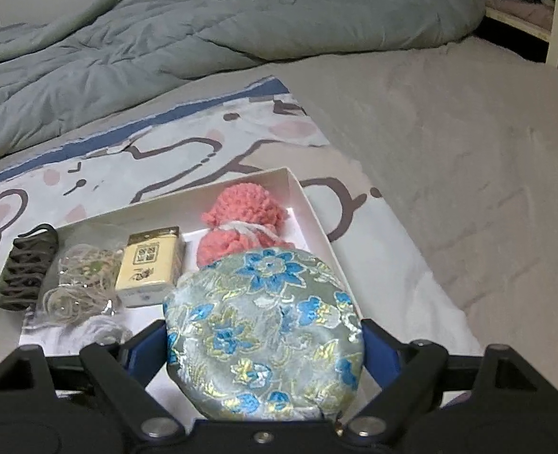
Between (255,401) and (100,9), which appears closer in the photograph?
(255,401)

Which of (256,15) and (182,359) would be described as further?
(256,15)

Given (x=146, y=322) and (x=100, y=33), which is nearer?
(x=146, y=322)

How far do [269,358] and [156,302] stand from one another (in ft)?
0.69

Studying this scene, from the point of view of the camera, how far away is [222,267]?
13.7cm

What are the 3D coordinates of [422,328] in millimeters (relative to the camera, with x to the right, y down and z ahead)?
(108, 75, 242)

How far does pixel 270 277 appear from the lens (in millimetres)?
131

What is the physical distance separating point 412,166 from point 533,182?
177 millimetres

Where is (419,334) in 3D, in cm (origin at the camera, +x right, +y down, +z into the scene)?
(10.4, 7.8, 24.0)

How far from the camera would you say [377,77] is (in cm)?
62.0

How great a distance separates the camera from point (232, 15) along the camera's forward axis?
2.211 ft

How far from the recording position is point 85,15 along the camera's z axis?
30.47 inches

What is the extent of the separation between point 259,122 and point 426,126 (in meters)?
0.25

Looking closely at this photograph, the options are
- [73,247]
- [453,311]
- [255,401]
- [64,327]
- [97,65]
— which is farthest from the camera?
[97,65]

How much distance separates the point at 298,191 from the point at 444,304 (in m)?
0.16

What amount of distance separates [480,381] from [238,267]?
0.10 metres

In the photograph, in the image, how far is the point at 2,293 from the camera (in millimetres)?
266

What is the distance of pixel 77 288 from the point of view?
27.3cm

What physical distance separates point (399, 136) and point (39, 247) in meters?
0.47

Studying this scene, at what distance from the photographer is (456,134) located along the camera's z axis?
0.47 m

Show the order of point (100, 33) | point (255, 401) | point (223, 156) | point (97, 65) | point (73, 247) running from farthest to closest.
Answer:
point (100, 33)
point (97, 65)
point (223, 156)
point (73, 247)
point (255, 401)

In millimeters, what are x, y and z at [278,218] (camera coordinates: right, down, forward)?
(-1, -8, 334)

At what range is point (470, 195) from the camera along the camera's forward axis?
376 mm
